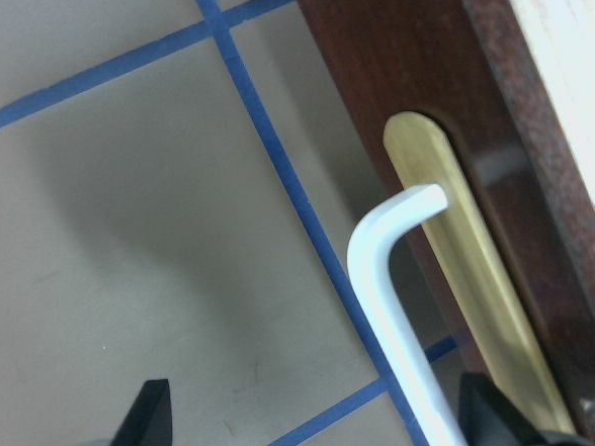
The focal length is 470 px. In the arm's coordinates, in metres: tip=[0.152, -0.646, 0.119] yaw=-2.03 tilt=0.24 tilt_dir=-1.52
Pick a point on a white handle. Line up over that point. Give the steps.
White handle: pixel (385, 225)
Going straight down, the gripper lands at: (254, 317)
Offset right in the picture ≈ 0.017 m
Offset up in the picture ≈ 0.055 m
Picture right, in the arm's axes = (cos(yaw), sin(yaw)) = (cos(-2.03), sin(-2.03)) = (-0.443, -0.896)
Picture up, in the arm's axes = (-sin(yaw), cos(yaw)) = (0.896, -0.443)
Move = offset right · picture right + offset up · picture up = 0.017 · (-0.443, -0.896) + 0.055 · (0.896, -0.443) = (0.042, -0.040) m
Goal = tip + move = (0.152, -0.646) + (0.042, -0.040) = (0.194, -0.686) m
Distance to move = √(0.042² + (-0.040)²) = 0.058 m
Lined up before the move (within 0.02 m)? 0.058 ≥ 0.02, so no
